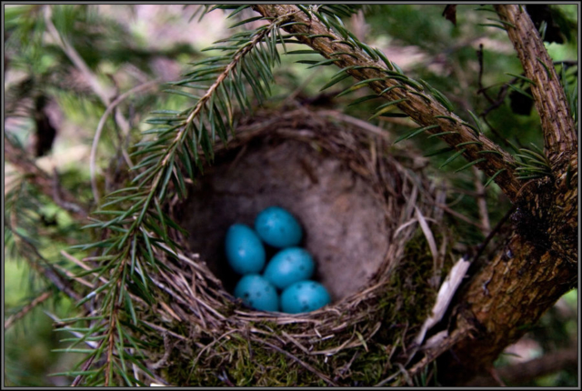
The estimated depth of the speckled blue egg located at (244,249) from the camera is 338 millimeters.
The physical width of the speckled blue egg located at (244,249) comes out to 20 millimeters.
